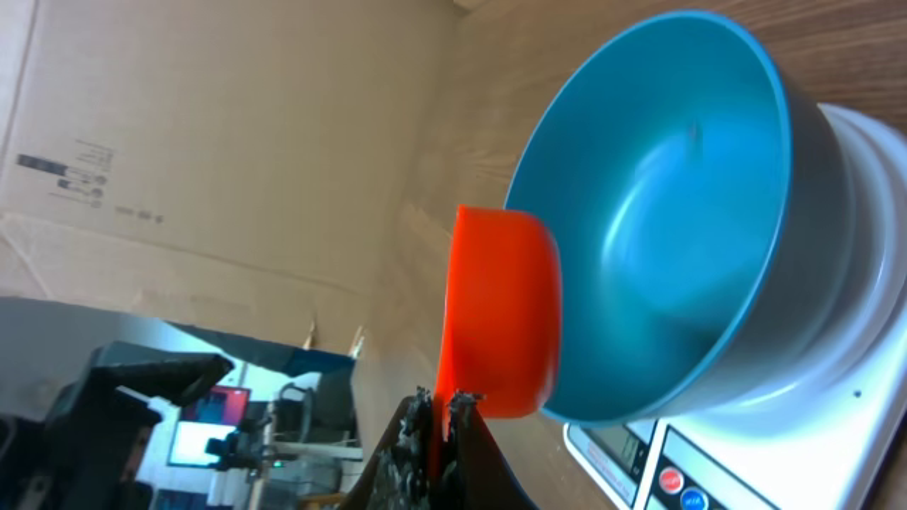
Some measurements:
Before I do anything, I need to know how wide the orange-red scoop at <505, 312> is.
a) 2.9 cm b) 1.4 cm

a

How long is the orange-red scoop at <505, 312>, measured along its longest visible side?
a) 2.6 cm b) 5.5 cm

b

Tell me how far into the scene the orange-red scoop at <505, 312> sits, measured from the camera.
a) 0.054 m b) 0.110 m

b

